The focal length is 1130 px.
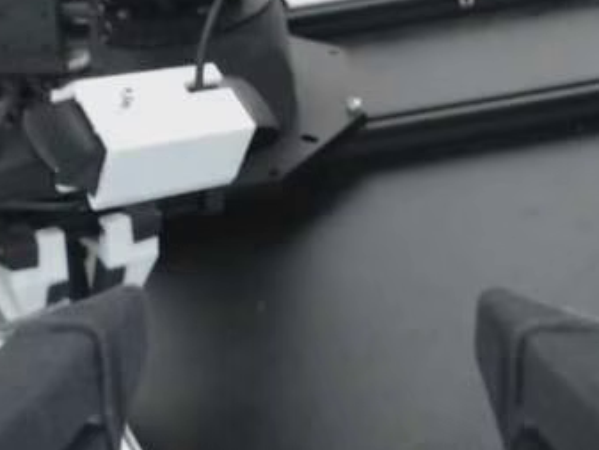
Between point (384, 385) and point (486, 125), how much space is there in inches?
8.87

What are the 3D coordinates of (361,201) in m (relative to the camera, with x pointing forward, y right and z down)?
(0.641, 0.035, -0.013)

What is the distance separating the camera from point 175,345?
0.555m

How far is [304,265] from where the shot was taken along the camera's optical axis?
0.598m

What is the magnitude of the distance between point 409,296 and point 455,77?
0.734ft

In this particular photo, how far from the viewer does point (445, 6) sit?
0.815 meters

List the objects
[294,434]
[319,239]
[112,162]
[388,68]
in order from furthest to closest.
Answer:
[388,68] → [319,239] → [294,434] → [112,162]

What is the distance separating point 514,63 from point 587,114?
0.263 ft

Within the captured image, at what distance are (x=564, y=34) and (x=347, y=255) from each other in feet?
0.896

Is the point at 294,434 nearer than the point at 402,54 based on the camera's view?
Yes

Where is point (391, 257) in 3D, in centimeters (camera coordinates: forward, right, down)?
(59.5, 4.8, 1.7)

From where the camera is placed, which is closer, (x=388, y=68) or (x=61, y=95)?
(x=61, y=95)

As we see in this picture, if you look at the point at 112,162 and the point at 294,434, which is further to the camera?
the point at 294,434

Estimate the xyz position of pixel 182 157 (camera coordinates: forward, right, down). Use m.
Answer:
(0.449, -0.046, -0.026)

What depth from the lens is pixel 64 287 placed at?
481 mm

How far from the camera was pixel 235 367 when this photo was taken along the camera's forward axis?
53.7 centimetres

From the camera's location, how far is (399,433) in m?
0.489

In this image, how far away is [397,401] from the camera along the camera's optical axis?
0.507 meters

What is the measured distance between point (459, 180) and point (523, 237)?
0.212ft

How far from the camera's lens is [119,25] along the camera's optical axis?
608 mm

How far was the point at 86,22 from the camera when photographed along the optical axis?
0.450 meters

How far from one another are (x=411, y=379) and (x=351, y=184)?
0.171 metres

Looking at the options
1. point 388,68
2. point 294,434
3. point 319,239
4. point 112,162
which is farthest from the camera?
point 388,68
